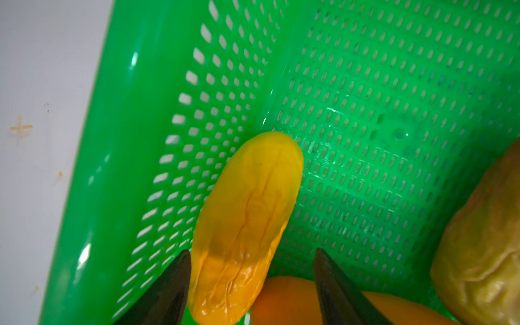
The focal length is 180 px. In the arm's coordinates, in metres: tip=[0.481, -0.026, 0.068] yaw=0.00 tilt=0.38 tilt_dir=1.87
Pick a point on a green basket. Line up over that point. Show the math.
Green basket: pixel (387, 83)
Spot straight below the gripper: (255, 256)
Gap right in the image ~ 0.090 m
Gap up in the image ~ 0.095 m
Image right, in the arm's axes = (cos(yaw), sin(yaw)) = (cos(0.00), sin(0.00)) = (1.000, 0.000)
Image up, in the arm's axes = (-sin(yaw), cos(yaw)) = (0.000, 1.000)
Move = gap right * image right + gap up * image up = 0.090 * (1.000, 0.000) + 0.095 * (0.000, 1.000) = (0.090, 0.095) m
Target = tip + move = (0.481, -0.026) + (0.090, 0.095) = (0.571, 0.069) m
Distance to move = sqrt(0.090**2 + 0.095**2) = 0.131 m
Already lined up (within 0.02 m)? 0.131 >= 0.02, so no
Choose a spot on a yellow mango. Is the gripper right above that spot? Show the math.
Yellow mango: pixel (246, 211)
Spot straight below the gripper: (255, 256)
Gap right in the image ~ -0.004 m
Gap up in the image ~ 0.023 m
Image right, in the arm's axes = (cos(yaw), sin(yaw)) = (cos(0.00), sin(0.00)) = (1.000, 0.000)
Image up, in the arm's axes = (-sin(yaw), cos(yaw)) = (0.000, 1.000)
Move = gap right * image right + gap up * image up = -0.004 * (1.000, 0.000) + 0.023 * (0.000, 1.000) = (-0.004, 0.023) m
Target = tip + move = (0.481, -0.026) + (-0.004, 0.023) = (0.477, -0.003) m
Distance to move = sqrt((-0.004)**2 + 0.023**2) = 0.023 m
Lined up (within 0.02 m)? 0.023 >= 0.02, so no
